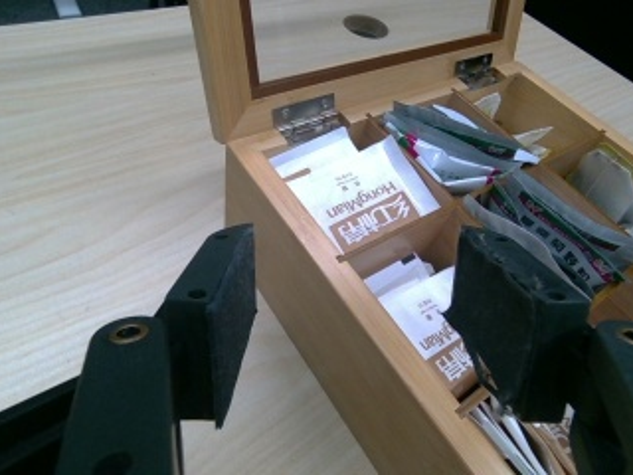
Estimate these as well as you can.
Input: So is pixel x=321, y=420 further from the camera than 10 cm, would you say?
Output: Yes.
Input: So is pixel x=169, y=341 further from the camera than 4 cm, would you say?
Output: Yes.
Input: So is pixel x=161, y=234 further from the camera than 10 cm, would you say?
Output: Yes.
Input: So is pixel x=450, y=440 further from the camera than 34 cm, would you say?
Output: No.
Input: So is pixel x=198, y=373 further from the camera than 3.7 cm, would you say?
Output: Yes.
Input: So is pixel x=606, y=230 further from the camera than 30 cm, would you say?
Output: No.
